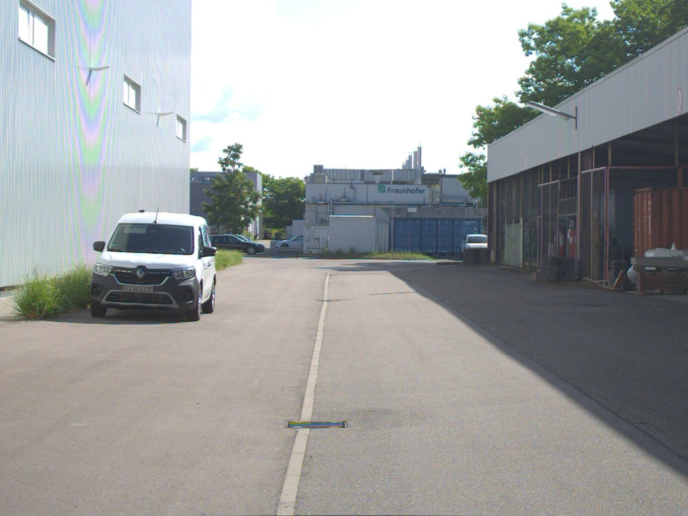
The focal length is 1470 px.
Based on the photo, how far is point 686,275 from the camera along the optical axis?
110 ft

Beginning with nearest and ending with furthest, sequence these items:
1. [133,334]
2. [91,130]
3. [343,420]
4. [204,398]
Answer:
[343,420] → [204,398] → [133,334] → [91,130]

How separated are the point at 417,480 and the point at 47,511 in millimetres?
2486

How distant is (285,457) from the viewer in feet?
34.7

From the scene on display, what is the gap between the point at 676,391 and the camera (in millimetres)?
13840

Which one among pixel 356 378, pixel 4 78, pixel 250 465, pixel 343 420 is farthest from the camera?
pixel 4 78

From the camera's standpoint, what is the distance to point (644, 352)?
59.8 ft

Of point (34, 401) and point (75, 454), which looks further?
point (34, 401)

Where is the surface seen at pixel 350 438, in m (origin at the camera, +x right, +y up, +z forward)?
(0.05, -1.39, 11.43)

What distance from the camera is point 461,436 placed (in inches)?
444

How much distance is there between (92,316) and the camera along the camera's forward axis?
24.4m

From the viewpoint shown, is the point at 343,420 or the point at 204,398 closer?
the point at 343,420

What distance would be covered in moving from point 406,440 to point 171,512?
3.32 meters

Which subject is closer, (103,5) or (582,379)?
(582,379)

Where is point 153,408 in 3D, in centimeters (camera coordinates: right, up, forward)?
(-168, -132, 1300)

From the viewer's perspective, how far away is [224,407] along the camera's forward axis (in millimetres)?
13174

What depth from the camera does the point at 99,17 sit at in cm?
4104

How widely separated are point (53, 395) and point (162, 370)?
109 inches

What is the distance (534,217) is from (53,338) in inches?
1659

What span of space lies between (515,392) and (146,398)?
11.4 ft

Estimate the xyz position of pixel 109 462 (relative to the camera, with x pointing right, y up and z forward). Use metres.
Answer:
(-1.57, -1.36, 9.88)

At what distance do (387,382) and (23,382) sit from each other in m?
3.78

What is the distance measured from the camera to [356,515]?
27.0 ft
